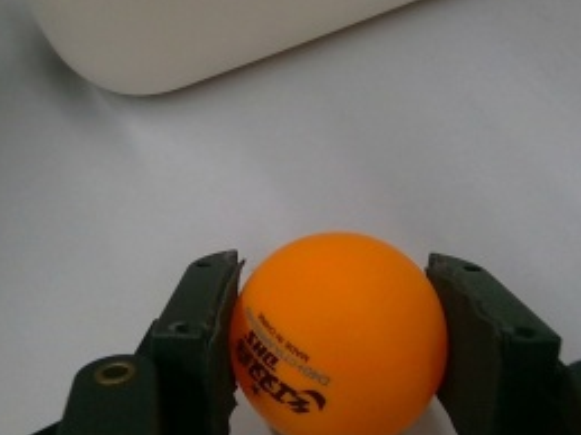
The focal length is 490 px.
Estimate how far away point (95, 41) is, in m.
0.143
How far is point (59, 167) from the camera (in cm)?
16.2
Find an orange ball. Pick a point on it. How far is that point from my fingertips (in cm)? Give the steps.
Where the fingertips would meet: at (322, 281), depth ≈ 11.2 cm
Orange ball: at (339, 326), depth ≈ 6.4 cm
Forward = object depth - fingertip depth = 6.4 - 11.2 = -4.8 cm
Right of the fingertips ≈ -0.1 cm
Down from the fingertips ≈ 0.3 cm
Total distance = sqrt(forward^2 + right^2 + down^2) = sqrt((-4.8)^2 + (-0.1)^2 + 0.3^2) = 4.8 cm
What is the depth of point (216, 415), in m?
0.070
